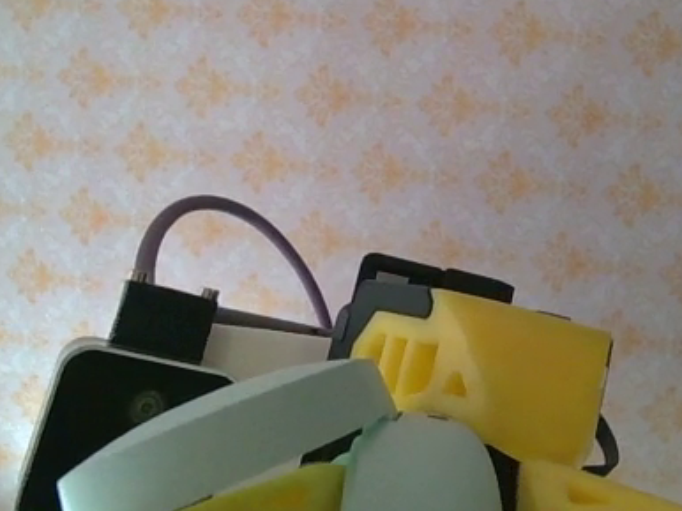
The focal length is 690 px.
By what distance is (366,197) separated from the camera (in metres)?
0.685

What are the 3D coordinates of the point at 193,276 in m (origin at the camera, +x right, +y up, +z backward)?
(-0.150, -0.021, -0.743)

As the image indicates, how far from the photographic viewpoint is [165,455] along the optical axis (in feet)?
0.255

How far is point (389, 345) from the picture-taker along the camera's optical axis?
134 millimetres

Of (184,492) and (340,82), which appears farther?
(340,82)

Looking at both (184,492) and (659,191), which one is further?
(659,191)

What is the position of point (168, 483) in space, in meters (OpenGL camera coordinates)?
(-0.018, -0.024, -0.077)

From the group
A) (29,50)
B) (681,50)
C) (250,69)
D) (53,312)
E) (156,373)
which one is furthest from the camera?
(53,312)

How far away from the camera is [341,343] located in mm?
165

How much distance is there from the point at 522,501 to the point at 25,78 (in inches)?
30.36

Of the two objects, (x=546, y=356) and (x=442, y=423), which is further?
(x=546, y=356)

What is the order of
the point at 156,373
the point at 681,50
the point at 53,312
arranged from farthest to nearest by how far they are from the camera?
the point at 53,312 > the point at 681,50 > the point at 156,373

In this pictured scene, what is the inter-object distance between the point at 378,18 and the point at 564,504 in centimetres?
63.1

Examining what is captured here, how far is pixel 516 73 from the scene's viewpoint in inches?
24.88

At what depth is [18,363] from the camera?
31.84 inches

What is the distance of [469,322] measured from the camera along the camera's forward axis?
113 millimetres

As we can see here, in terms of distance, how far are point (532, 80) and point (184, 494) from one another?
61.7 cm

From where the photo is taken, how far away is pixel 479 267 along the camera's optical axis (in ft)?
2.206

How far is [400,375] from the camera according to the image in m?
0.126

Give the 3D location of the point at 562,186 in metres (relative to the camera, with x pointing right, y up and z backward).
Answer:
(0.213, 0.066, -0.641)

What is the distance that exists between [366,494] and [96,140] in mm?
721

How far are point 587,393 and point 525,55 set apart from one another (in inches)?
22.66

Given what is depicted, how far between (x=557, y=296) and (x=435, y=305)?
574 mm
